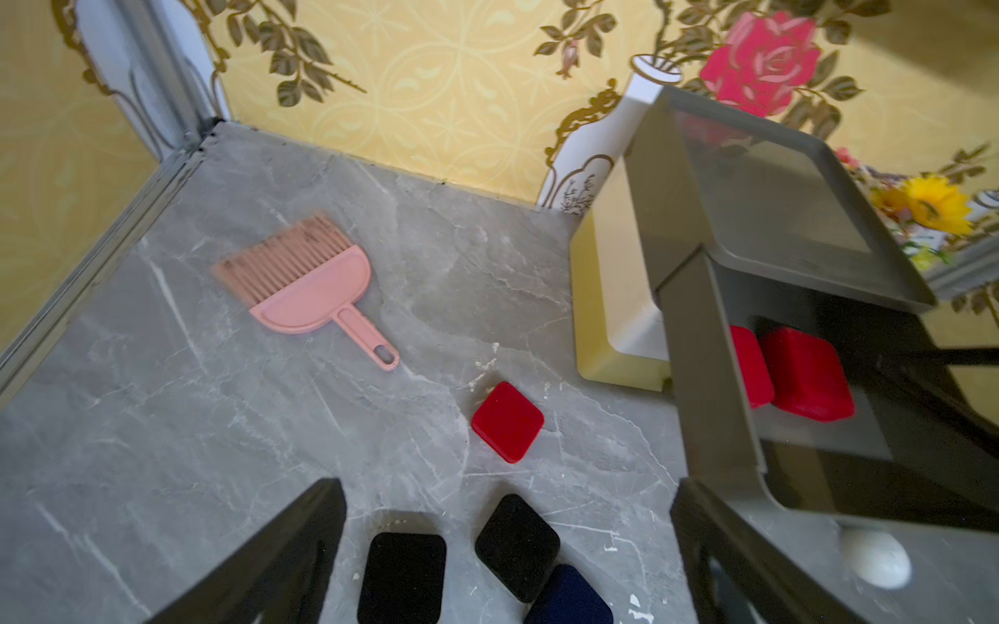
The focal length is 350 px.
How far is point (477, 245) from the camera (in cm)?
45.5
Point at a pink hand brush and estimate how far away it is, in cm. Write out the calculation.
Position in the image: (299, 278)
Endpoints: (266, 239), (391, 370)
Size in the image = √((391 - 266)² + (370 - 239)²) = 181 px
Actual size ≈ 19.2 cm
Distance from the camera = focal length × actual size / size in the image = 350 × 19.2 / 181 = 37.1 cm
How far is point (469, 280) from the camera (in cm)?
42.5
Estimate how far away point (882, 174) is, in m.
0.482
